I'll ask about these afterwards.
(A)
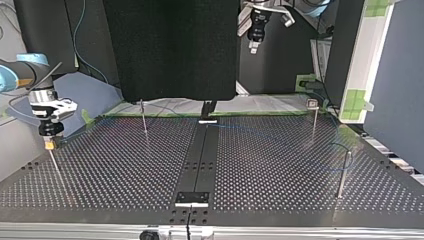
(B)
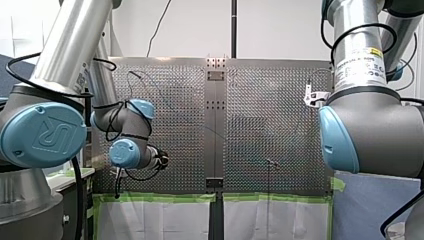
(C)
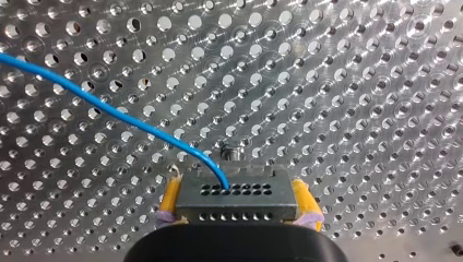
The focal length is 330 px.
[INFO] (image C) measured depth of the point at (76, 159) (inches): 10
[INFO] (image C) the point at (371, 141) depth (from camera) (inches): 10
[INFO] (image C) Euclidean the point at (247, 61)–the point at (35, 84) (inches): 6
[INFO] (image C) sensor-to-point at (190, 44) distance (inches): 9
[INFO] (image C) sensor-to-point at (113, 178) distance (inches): 11
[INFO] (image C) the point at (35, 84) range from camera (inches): 9
